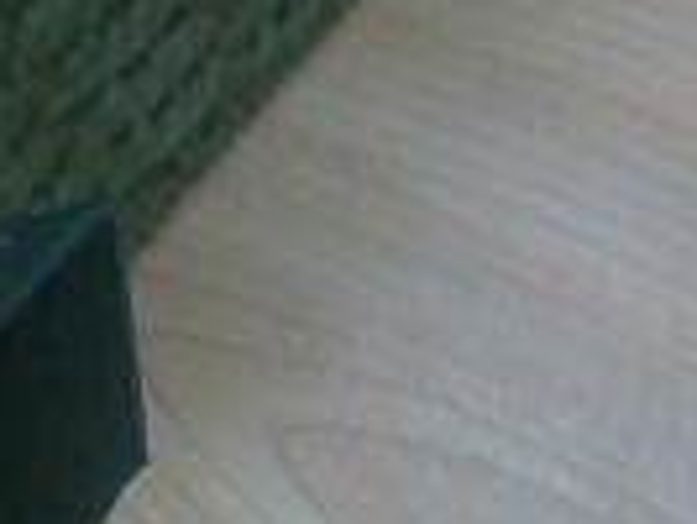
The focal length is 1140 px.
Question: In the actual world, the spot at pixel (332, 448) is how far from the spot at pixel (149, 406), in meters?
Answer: It's about 0.028 meters.

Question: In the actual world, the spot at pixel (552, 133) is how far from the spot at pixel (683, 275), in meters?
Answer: It's about 0.034 meters.

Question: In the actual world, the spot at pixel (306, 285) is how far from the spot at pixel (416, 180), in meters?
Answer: It's about 0.025 meters.

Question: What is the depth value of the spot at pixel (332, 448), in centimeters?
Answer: It's roughly 17.4 centimeters from the lens.

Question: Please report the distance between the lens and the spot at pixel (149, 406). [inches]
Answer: About 7.1 inches from the camera.

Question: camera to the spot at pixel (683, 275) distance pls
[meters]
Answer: The depth is 0.177 meters.

